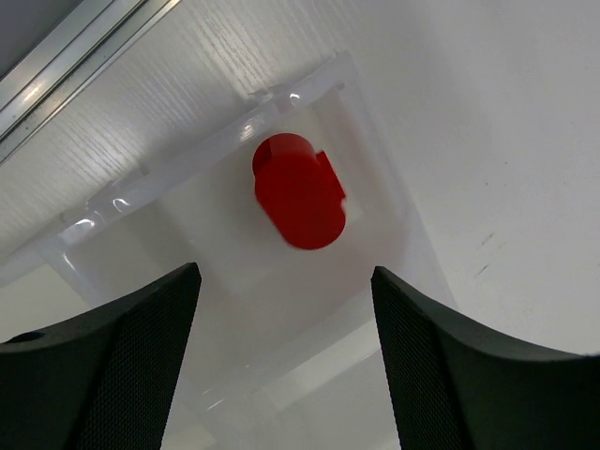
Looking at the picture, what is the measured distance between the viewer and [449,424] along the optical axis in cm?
7.3

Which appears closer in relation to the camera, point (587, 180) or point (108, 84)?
point (108, 84)

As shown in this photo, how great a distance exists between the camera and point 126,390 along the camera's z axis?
89 mm

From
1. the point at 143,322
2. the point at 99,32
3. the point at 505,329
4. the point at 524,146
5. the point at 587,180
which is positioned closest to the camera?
the point at 143,322

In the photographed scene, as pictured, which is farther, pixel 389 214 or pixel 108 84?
pixel 389 214

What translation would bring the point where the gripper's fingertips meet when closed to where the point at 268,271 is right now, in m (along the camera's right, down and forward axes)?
(-0.016, 0.015, 0.121)

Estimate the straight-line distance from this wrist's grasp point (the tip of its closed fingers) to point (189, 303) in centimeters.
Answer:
3.9

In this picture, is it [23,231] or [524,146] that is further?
[524,146]

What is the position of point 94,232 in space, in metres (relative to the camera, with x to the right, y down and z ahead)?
(-0.134, 0.003, 0.238)

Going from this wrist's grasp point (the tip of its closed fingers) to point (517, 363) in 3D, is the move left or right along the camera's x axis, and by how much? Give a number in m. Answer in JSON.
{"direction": "right", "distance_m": 0.036}

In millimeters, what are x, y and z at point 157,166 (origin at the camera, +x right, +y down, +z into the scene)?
(-90, -39, 233)

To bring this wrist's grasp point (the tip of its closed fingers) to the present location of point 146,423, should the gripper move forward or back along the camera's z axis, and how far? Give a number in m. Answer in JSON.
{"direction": "back", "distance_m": 0.048}

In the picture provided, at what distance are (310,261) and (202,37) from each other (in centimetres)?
16.3

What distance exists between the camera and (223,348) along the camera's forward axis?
285 mm

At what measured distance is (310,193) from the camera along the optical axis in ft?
0.654

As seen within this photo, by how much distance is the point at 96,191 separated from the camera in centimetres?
23.1

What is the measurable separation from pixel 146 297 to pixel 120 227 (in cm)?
15.2

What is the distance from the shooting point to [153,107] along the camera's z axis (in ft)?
0.728

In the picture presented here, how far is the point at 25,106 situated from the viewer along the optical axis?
0.212m

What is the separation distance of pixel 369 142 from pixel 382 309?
0.148m

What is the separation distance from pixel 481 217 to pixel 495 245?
33mm

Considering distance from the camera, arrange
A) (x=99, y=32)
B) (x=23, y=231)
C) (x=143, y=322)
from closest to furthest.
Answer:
(x=143, y=322) → (x=99, y=32) → (x=23, y=231)

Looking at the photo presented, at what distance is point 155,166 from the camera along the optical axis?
23.3 centimetres

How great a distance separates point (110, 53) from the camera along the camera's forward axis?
0.690 feet

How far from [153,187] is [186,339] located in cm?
12.8

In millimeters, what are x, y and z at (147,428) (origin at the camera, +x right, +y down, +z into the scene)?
(-43, 57, 102)

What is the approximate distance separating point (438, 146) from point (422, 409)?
0.722ft
